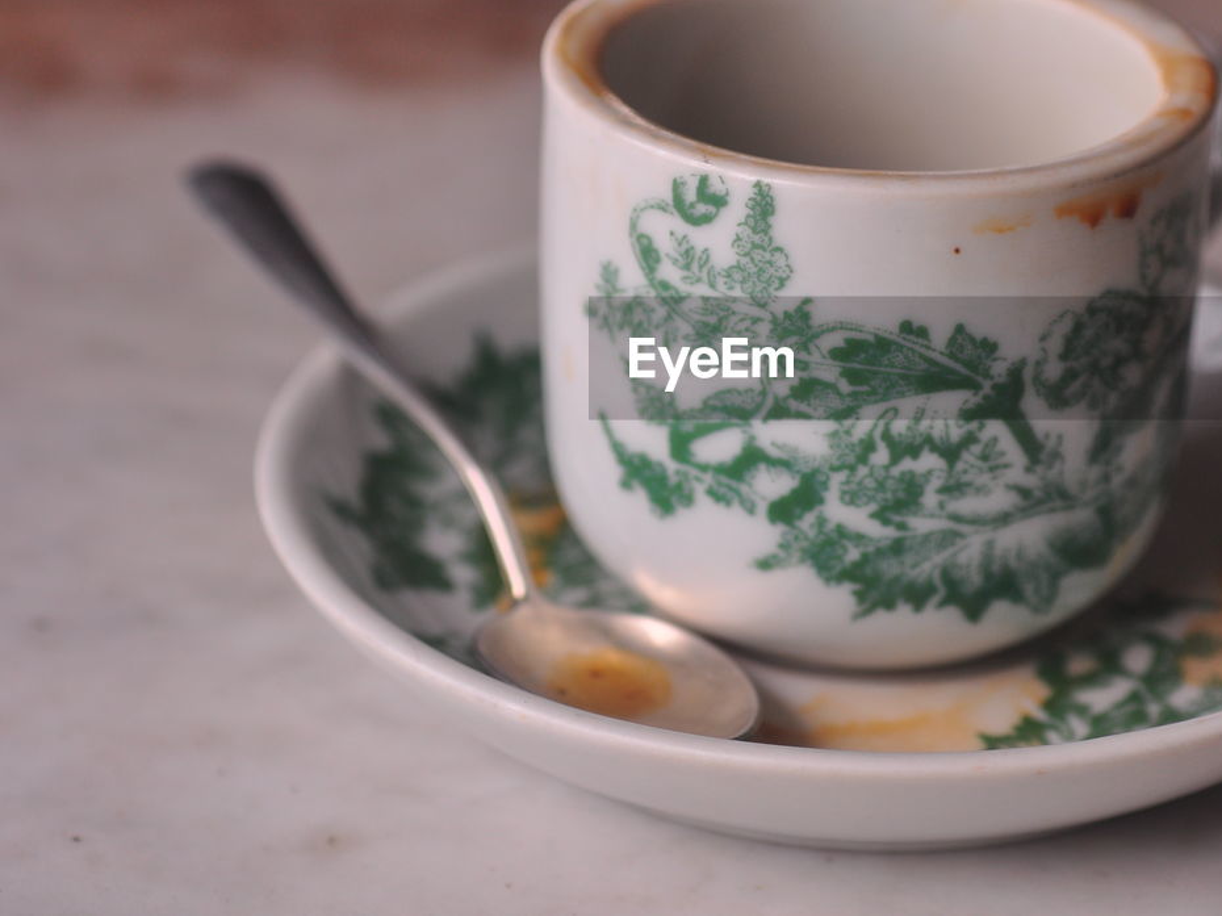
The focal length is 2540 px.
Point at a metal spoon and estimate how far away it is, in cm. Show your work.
Pixel: (532, 622)
Edge pixels: (199, 167), (694, 733)
Size in pixels = √((694 − 199)² + (733 − 167)²) = 752 px
Real size ≈ 8.8 cm
Distance from the camera = focal length × real size / size in pixels = 2540 × 8.8 / 752 = 29.7 cm
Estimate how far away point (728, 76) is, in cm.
32.1
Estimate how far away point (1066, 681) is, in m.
0.30
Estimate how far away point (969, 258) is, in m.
0.27
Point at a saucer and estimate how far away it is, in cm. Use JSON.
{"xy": [965, 740], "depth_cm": 29.2}
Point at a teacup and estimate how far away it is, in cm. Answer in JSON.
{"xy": [875, 289], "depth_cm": 27.1}
